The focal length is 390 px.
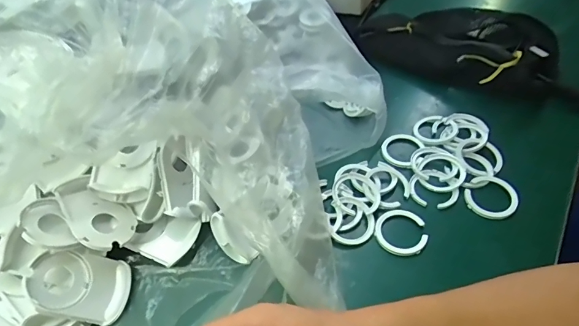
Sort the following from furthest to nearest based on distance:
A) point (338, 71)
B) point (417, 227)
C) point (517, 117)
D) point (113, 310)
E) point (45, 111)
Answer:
point (338, 71), point (517, 117), point (417, 227), point (113, 310), point (45, 111)

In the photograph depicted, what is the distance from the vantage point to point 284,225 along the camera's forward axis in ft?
1.32

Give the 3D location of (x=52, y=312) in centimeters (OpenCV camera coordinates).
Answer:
(-19.5, 12.3, 32.2)

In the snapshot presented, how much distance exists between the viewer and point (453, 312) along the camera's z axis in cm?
28.1

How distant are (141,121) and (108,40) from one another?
97 millimetres

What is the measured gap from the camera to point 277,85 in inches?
16.88

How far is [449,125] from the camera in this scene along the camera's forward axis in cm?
48.7

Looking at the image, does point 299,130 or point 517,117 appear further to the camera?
point 517,117

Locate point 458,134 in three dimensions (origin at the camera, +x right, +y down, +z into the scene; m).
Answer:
(0.204, -0.034, 0.472)

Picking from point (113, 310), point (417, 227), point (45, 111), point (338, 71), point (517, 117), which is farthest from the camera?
point (338, 71)

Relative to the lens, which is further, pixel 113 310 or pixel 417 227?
pixel 417 227

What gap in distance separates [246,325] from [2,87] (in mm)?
326

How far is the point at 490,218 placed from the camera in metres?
0.40

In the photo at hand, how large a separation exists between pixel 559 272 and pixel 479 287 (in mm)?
63

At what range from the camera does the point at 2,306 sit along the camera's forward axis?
0.33 meters

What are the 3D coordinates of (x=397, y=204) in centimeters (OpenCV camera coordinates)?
(11.5, 4.4, 41.7)

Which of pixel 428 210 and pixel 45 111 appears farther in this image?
pixel 428 210

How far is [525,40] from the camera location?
53.4 cm

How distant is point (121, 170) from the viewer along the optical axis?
1.270ft

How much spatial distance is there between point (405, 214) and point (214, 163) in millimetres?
201

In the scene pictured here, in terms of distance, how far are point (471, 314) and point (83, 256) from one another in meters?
0.33

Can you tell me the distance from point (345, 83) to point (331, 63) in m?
0.08

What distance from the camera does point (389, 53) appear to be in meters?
0.58
